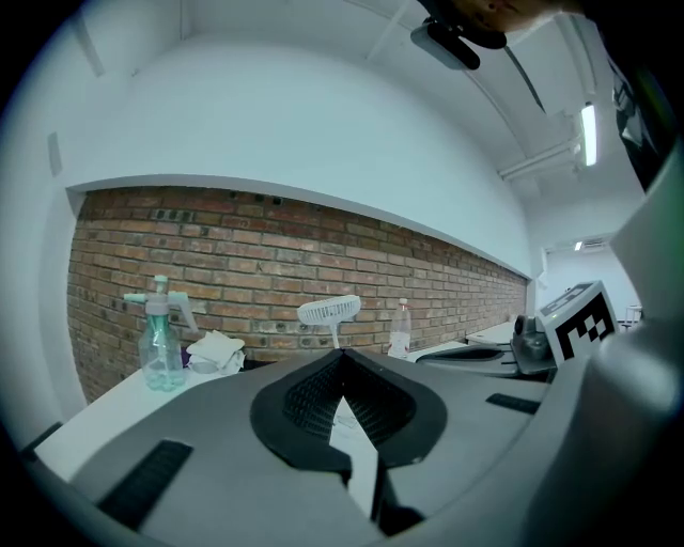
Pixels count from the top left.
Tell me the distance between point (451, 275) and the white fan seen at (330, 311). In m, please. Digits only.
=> 1.066
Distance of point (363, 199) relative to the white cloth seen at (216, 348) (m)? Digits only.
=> 0.773
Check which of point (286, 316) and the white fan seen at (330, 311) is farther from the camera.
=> point (286, 316)
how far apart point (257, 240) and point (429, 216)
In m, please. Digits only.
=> 0.814
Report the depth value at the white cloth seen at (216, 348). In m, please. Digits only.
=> 0.435
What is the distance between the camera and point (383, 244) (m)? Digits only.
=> 0.815
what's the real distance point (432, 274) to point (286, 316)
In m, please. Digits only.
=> 0.871
